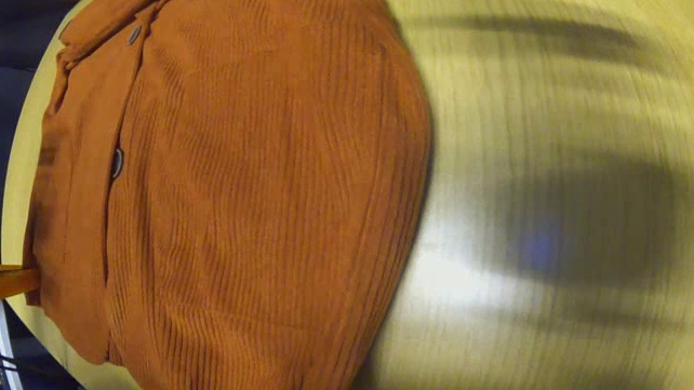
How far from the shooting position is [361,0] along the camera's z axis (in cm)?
14.3

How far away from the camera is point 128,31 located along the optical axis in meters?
0.233

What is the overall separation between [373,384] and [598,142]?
0.470 feet

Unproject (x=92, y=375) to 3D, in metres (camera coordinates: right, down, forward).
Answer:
(-0.214, 0.162, 0.194)

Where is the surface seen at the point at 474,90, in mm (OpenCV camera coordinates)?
(53, -51, 133)

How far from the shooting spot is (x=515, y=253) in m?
0.113

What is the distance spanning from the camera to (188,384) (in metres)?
0.128

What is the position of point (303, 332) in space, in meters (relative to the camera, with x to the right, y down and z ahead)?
(-0.016, 0.058, 0.119)

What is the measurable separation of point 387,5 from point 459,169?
0.105 meters

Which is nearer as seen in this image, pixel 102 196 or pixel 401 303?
pixel 401 303

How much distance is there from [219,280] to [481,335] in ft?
0.361

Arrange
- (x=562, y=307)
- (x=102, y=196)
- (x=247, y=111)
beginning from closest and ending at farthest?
(x=562, y=307) → (x=247, y=111) → (x=102, y=196)

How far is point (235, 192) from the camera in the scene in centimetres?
14.5

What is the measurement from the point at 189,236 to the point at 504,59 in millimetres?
169

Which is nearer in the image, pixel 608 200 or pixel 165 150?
pixel 608 200

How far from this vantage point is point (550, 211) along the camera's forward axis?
0.364 feet

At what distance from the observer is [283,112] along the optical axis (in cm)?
14.5

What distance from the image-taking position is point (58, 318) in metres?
0.217

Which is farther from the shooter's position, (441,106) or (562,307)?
(441,106)

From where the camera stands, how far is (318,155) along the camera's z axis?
13.3cm

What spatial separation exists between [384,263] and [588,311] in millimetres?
80

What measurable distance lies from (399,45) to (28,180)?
1.562ft

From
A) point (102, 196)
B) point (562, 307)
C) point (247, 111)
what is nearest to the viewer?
point (562, 307)
